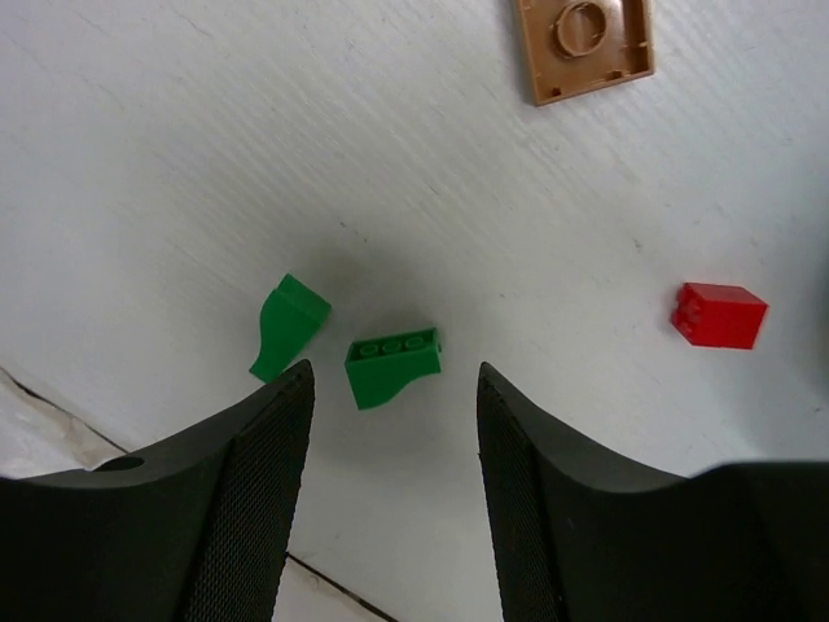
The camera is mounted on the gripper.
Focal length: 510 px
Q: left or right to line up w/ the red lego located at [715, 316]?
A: To bring the tool in line with the red lego located at [715, 316], nudge it right.
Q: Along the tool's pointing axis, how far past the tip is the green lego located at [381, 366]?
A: Counting only the direction the gripper points, the green lego located at [381, 366] is ahead of the jaw tips by 0.5 in.
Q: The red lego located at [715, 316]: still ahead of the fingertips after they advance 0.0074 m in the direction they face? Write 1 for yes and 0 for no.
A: 1
